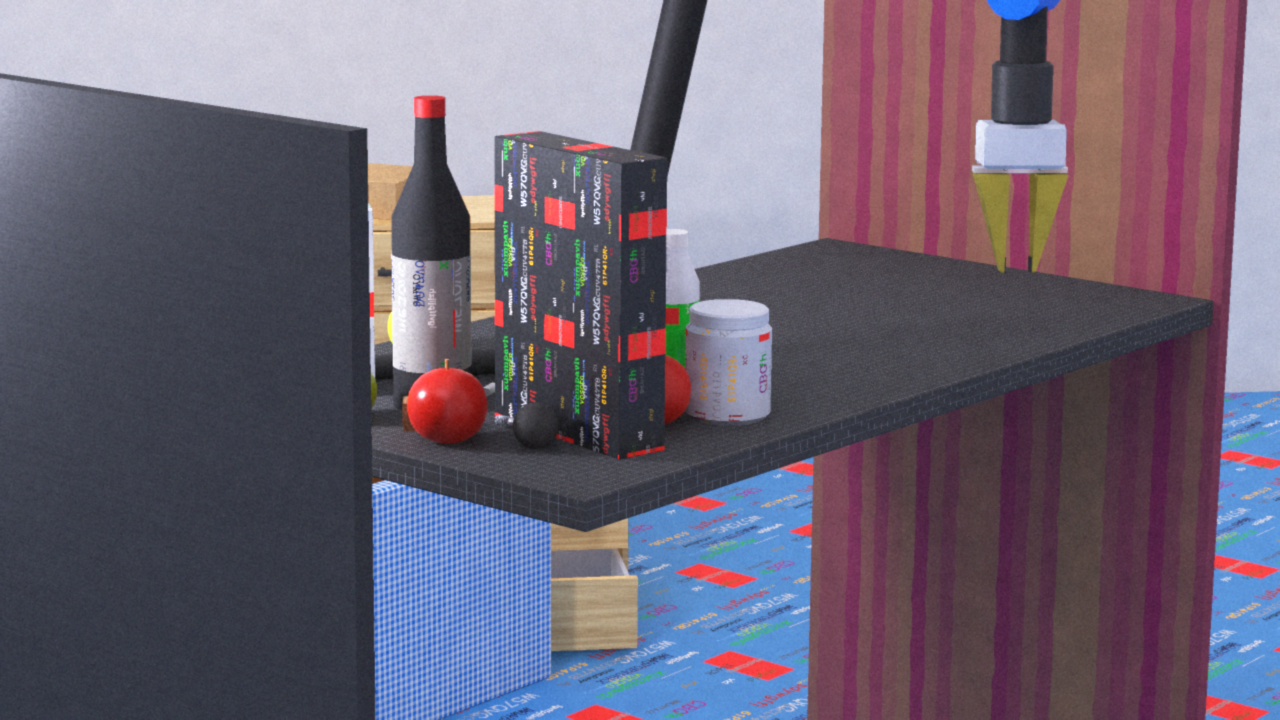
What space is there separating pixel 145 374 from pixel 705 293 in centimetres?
104.8

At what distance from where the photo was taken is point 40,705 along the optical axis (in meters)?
2.53

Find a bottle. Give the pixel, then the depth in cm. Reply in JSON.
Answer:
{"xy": [430, 260], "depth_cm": 269.5}

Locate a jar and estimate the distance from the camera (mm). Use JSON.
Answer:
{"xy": [729, 362], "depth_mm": 2675}

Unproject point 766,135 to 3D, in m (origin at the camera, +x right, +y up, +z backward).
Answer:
(0.273, 0.484, -6.105)

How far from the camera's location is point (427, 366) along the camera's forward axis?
2719 millimetres

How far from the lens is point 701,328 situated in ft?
8.81

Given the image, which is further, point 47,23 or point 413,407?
point 47,23

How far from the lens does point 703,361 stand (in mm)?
2684

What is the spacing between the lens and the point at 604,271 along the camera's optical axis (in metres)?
2.55

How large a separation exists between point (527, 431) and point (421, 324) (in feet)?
0.63

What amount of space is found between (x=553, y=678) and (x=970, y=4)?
5.099 feet

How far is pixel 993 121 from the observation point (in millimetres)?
2683

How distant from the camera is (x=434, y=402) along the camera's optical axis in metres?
2.59

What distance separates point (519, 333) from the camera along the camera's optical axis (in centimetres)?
266.8

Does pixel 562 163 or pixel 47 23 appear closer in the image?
pixel 562 163

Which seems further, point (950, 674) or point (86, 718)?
point (950, 674)

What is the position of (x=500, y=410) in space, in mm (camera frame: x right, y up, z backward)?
(-133, -48, -2710)

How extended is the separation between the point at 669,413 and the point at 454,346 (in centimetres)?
22.3
